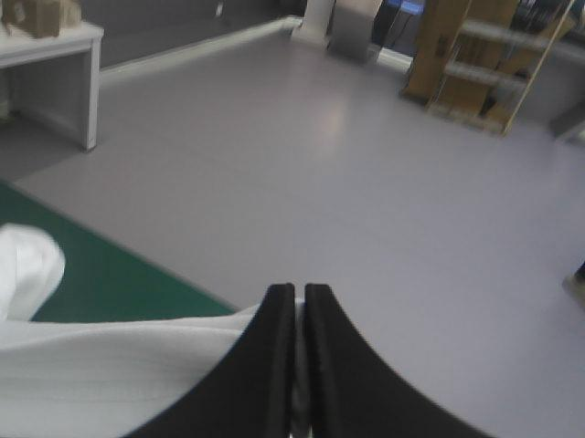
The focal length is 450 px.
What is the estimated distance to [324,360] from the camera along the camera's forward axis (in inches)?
3.22

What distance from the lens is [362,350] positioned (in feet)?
0.280

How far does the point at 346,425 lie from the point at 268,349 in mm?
27

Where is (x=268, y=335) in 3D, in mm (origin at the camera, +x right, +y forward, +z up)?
(-5, 90, -28)

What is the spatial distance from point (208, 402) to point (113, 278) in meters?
0.661

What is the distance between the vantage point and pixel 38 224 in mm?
730

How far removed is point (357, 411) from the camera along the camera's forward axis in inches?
2.56

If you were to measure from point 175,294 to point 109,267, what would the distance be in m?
0.111

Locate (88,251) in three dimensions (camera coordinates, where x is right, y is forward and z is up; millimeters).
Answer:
(-316, 707, -84)

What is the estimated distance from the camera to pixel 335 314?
100mm

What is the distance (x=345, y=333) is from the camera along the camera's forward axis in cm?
9.1

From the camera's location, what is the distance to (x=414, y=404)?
0.067 meters

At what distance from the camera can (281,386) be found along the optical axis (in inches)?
2.96

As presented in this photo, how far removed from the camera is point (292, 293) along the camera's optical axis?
11.2cm

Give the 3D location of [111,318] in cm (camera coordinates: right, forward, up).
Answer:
(-24.4, 61.5, -16.3)
